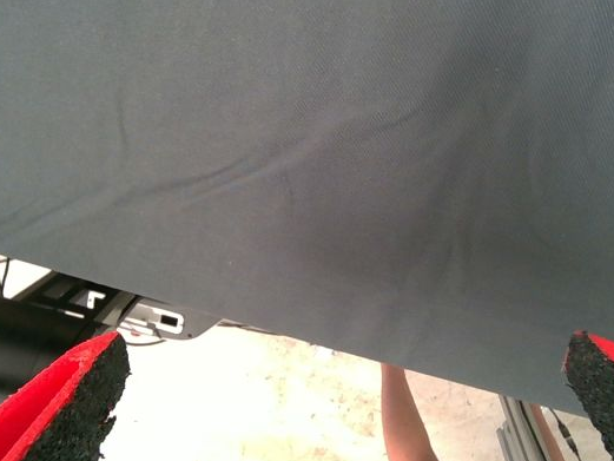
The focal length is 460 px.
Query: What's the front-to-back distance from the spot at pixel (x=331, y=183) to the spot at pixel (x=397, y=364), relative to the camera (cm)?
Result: 5.3
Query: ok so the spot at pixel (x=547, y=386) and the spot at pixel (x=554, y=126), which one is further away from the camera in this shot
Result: spot at pixel (x=547, y=386)
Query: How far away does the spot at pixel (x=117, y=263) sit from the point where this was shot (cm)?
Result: 22.9
